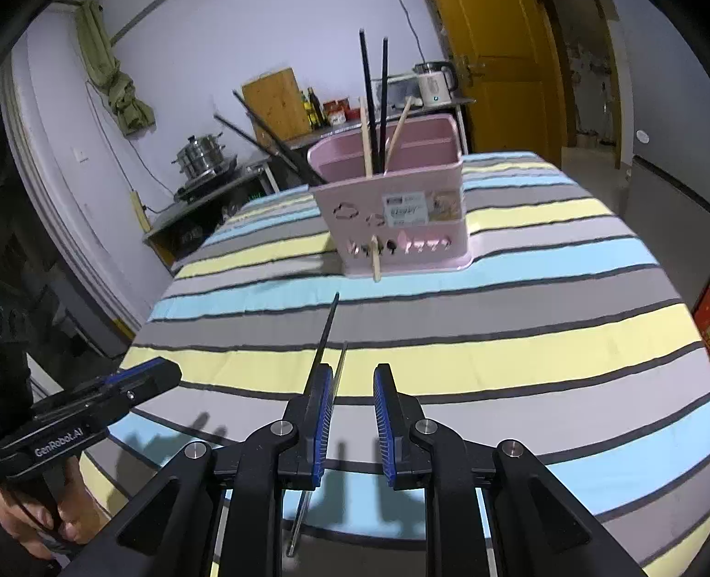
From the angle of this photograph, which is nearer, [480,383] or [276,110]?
[480,383]

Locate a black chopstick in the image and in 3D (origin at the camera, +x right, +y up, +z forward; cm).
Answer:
(328, 325), at (-2.6, -3.5, 26.9)

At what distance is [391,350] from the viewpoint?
0.747 ft

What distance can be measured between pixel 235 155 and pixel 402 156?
4.800 ft

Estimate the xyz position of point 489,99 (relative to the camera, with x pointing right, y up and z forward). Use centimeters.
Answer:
(76.9, 109.4, 122.7)

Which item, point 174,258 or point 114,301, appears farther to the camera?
point 174,258

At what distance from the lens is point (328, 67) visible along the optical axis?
1.28 meters

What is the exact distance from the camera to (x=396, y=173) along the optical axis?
0.23 meters

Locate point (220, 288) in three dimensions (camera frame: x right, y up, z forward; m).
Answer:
(-0.199, 0.002, 0.387)

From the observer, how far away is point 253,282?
0.36m

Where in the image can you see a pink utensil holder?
[394, 210]

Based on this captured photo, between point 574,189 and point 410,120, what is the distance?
0.27 metres

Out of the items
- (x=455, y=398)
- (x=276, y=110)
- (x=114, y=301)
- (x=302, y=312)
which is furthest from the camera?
(x=276, y=110)

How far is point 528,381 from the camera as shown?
167mm

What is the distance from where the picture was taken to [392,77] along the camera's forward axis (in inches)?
48.27

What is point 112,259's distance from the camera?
3.065 ft

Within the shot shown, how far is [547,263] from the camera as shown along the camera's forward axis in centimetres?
23.6

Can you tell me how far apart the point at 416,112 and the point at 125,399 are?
1.42m

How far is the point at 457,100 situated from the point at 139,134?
73.35 inches
